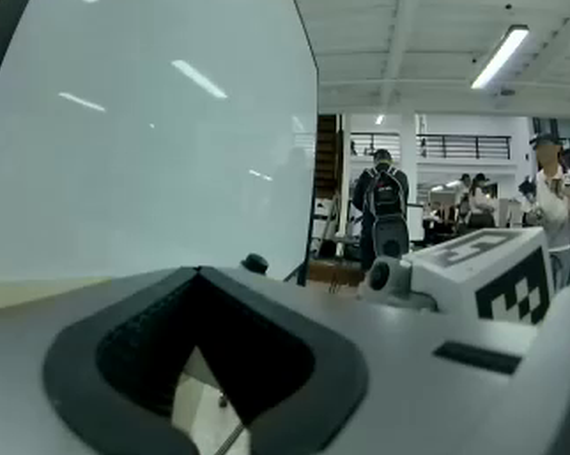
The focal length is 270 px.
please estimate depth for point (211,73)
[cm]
27.7 cm.

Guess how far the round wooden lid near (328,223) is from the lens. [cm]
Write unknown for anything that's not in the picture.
unknown

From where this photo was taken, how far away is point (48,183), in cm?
12.2 cm.

